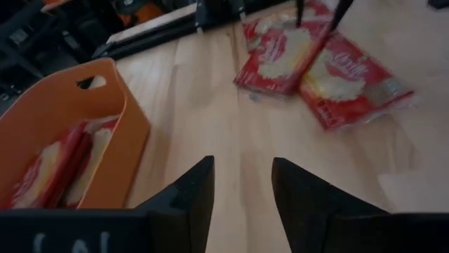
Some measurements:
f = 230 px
TCP advance needed to reach the orange tub at (56, 105) (centimetres):
27
sideways offset of the orange tub at (56, 105) from fingertips (centimetres; count left as positive):
30
